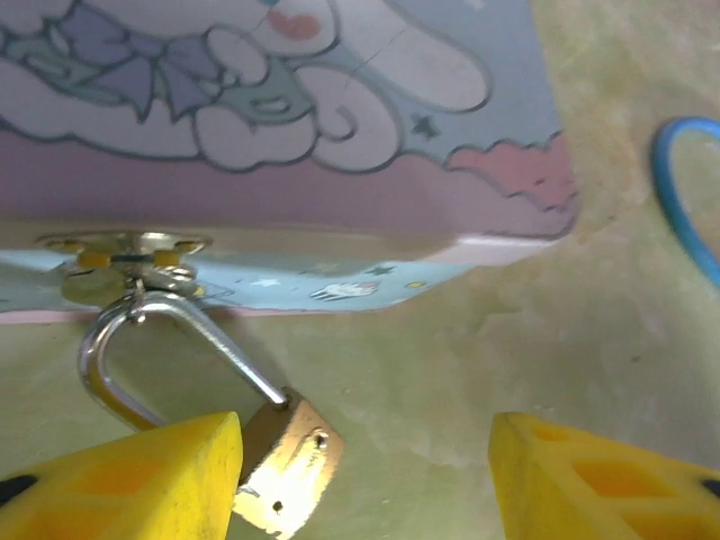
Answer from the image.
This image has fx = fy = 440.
The side offset from the fingertips to the pale blue cartoon tin at pixel column 339, row 225 works out to 0.4cm left.
In image space, the end effector points at the pale blue cartoon tin at pixel column 339, row 225 after moving up.
The gap from the gripper tips to the small brass padlock at pixel column 287, row 467 is around 2.8cm.
